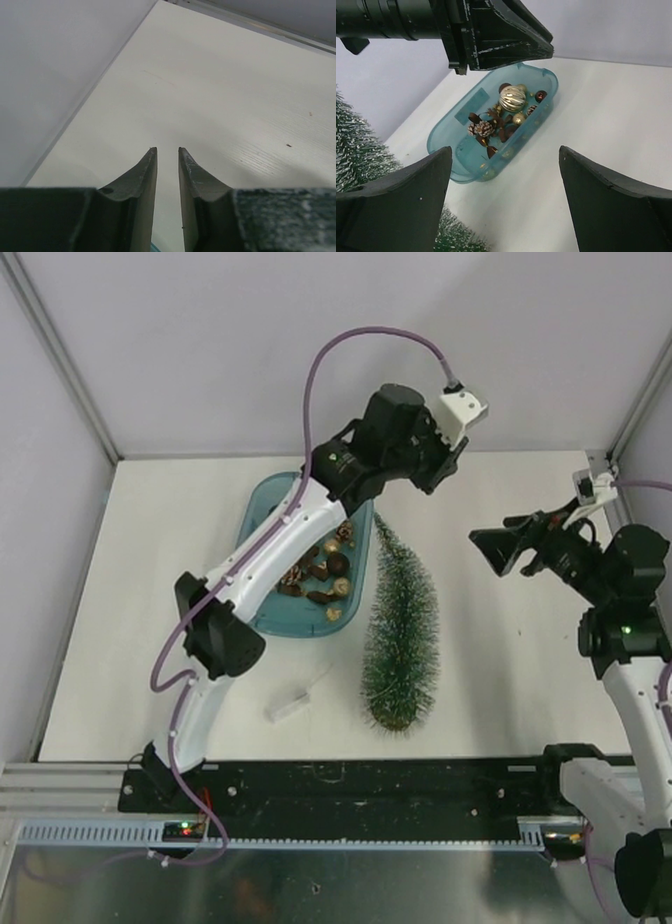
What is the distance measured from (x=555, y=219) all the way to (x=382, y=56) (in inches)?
31.34

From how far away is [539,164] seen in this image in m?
0.481

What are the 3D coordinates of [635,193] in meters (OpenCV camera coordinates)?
(0.041, 0.021, 0.064)

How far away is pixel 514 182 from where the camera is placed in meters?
0.479

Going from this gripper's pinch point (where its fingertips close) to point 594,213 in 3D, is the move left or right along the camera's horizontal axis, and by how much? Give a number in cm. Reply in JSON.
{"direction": "right", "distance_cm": 4.0}

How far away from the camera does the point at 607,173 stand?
9.2 cm

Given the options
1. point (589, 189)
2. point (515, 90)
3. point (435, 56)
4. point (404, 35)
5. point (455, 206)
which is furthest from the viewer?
point (435, 56)

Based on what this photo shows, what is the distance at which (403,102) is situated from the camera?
85.5 cm

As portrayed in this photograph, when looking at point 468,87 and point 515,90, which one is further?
point 468,87

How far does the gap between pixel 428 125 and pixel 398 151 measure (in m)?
0.141

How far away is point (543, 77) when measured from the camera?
0.550m

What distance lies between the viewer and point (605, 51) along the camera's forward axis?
1.921 feet

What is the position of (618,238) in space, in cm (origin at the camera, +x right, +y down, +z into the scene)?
(4.0, 4.0, 7.2)

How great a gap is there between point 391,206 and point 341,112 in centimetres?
16.3

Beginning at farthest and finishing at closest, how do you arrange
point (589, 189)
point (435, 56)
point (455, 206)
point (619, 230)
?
1. point (435, 56)
2. point (455, 206)
3. point (589, 189)
4. point (619, 230)

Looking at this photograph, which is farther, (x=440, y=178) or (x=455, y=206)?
(x=455, y=206)

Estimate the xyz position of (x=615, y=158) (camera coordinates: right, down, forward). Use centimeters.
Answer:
(22.4, 6.3, 41.8)

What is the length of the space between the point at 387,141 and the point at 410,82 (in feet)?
0.843

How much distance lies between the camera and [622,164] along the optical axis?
406 mm

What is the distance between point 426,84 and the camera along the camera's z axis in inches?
35.55

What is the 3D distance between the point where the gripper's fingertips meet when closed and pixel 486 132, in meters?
0.423

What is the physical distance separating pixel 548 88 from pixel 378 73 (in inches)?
25.04

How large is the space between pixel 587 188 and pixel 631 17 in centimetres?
54.0

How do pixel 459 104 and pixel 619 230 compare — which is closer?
pixel 619 230

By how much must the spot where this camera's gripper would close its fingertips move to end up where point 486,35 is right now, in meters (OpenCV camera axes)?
(-0.017, -0.101, 0.039)

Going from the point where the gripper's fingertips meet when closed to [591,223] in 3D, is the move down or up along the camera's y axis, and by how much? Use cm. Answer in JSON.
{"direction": "down", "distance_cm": 2.7}

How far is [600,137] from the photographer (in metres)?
0.459
